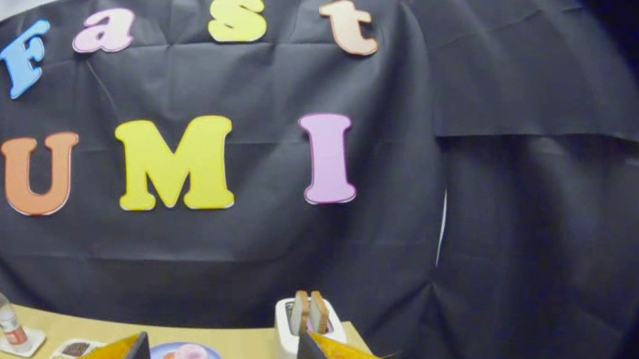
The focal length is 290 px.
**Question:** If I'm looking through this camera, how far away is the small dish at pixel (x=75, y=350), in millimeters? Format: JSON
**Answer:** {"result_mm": 384}

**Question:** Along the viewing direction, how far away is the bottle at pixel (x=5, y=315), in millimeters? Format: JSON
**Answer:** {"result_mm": 279}

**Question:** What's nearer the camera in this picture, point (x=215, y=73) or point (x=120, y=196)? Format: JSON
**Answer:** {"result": "point (x=120, y=196)"}

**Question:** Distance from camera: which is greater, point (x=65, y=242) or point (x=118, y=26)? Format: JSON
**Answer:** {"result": "point (x=118, y=26)"}

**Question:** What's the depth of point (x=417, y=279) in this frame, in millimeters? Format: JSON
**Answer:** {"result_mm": 880}

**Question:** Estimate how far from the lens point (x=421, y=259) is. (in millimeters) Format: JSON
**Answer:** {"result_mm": 885}

